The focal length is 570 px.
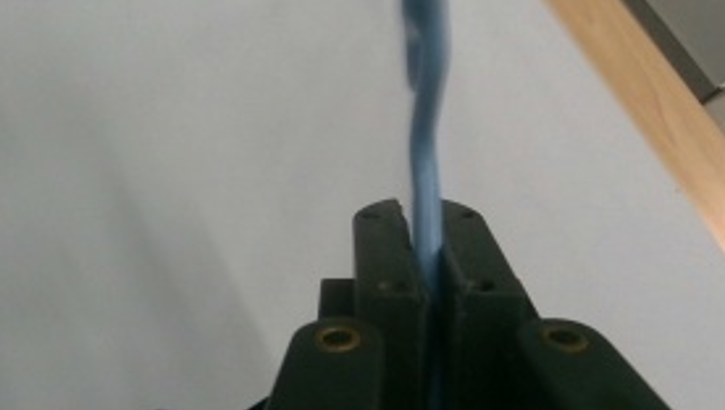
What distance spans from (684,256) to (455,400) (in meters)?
0.188

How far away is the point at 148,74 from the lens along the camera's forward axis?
0.178 meters

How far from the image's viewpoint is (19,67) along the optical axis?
0.537ft

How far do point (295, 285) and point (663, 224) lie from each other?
160 millimetres

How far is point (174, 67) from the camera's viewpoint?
0.183 meters

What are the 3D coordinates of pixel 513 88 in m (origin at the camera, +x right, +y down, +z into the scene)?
(0.062, -0.048, 0.238)

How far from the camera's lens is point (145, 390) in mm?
137

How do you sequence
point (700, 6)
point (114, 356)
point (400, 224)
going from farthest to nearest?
point (700, 6) > point (114, 356) > point (400, 224)

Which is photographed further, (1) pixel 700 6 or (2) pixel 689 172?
(1) pixel 700 6

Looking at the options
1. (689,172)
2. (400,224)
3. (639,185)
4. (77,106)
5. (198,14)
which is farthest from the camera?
(689,172)

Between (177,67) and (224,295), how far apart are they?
77 mm

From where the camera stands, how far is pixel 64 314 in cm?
13.8

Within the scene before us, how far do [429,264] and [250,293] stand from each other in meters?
0.078

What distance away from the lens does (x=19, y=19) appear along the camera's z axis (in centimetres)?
17.1

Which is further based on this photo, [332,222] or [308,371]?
[332,222]

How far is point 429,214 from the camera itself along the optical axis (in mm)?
100

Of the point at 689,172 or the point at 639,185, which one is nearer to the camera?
the point at 639,185

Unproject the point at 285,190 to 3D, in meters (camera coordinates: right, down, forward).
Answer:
(-0.024, -0.004, 0.177)

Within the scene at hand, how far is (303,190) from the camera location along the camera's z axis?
179mm

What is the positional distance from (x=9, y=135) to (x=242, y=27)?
0.273 feet

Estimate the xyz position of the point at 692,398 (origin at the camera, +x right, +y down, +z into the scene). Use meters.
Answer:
(0.116, 0.068, 0.197)

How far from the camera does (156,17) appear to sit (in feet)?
0.621

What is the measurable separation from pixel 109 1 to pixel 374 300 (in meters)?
0.156
